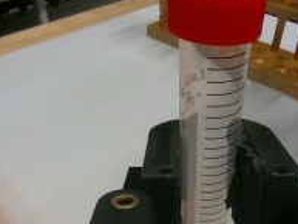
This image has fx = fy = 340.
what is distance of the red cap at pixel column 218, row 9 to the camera Approx. 61 mm
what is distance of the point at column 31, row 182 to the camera Approx. 262 mm
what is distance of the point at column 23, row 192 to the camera Approx. 255 mm
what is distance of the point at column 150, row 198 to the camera Approx. 70 mm
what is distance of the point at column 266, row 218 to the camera Approx. 72 mm
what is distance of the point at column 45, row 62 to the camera Approx. 417 mm
